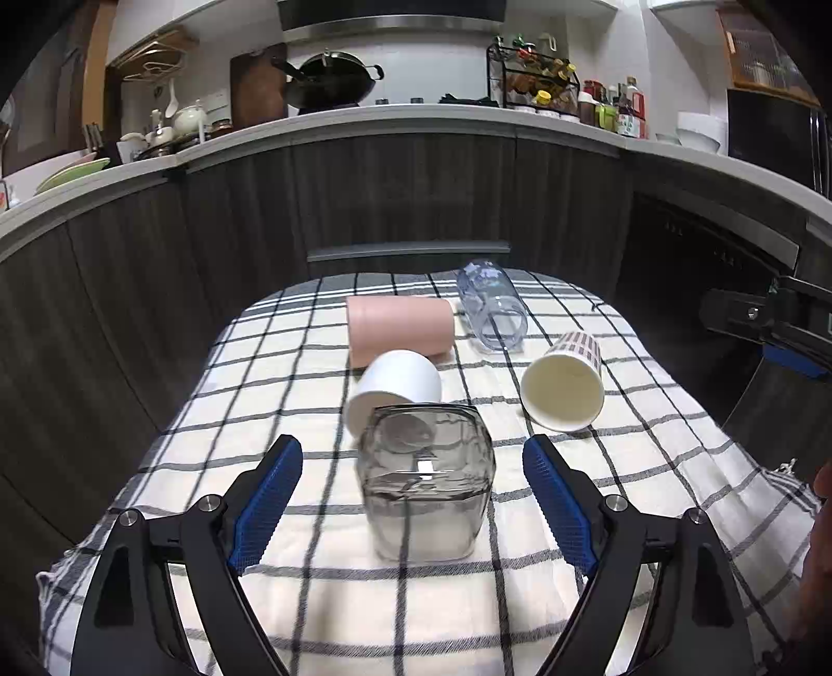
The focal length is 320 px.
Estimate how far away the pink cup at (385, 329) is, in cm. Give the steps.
True span ≈ 10.4 cm
Edges: (348, 332), (453, 325)
Span in the image = √((453 - 348)² + (332 - 325)²) = 105 px
Distance = focal length × true span / span in the image = 320 × 10.4 / 105 = 31.7 cm
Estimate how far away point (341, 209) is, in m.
0.78
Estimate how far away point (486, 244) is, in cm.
86.1
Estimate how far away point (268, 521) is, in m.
0.08
